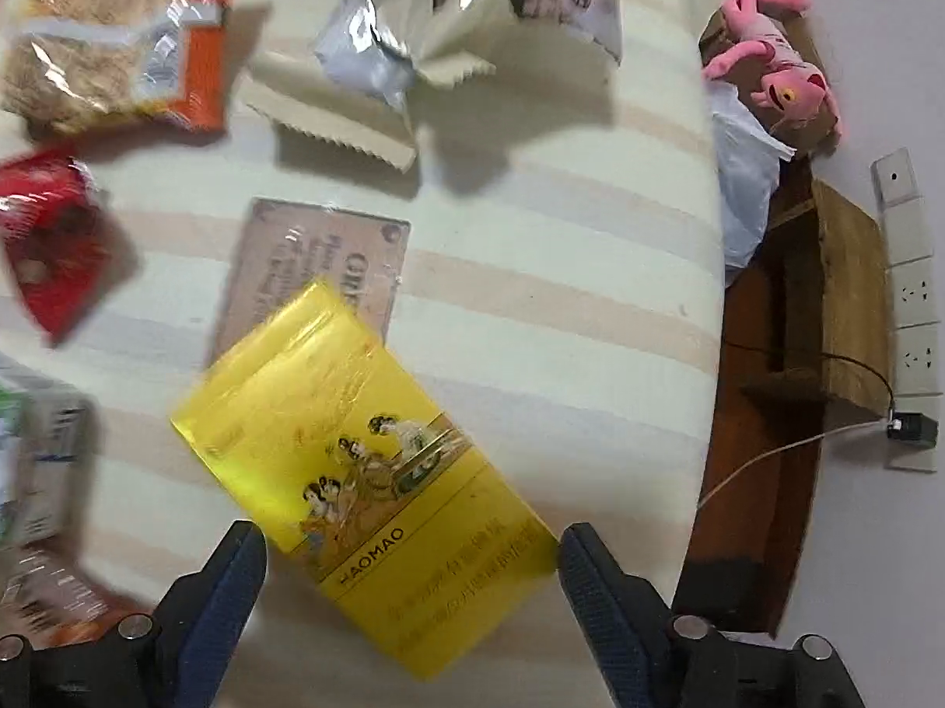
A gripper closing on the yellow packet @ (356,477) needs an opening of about 5.2 cm.
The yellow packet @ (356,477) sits 11.2 cm from the camera.
